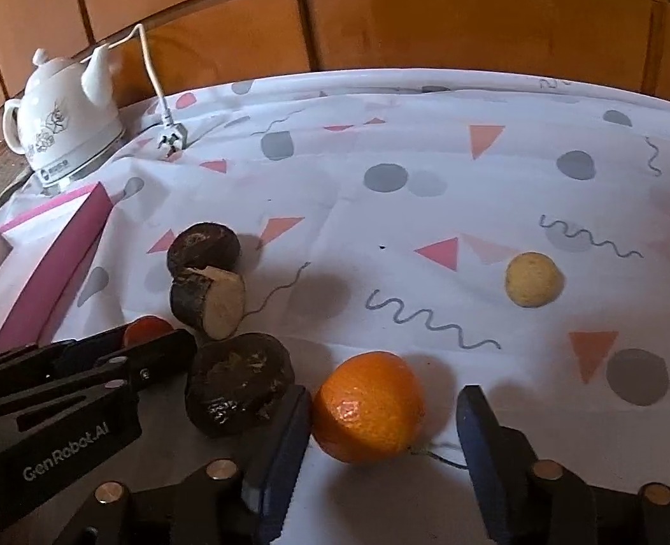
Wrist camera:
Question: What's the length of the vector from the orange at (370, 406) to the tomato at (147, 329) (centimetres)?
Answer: Between the orange at (370, 406) and the tomato at (147, 329), the distance is 11.7 cm.

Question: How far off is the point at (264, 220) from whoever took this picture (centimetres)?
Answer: Looking through the camera, the point at (264, 220) is about 25.7 cm away.

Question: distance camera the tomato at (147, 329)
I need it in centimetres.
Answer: Looking through the camera, the tomato at (147, 329) is about 16.9 cm away.

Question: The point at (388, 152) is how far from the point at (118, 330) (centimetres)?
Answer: distance from the point at (118, 330) to the point at (388, 152) is roughly 22.3 cm

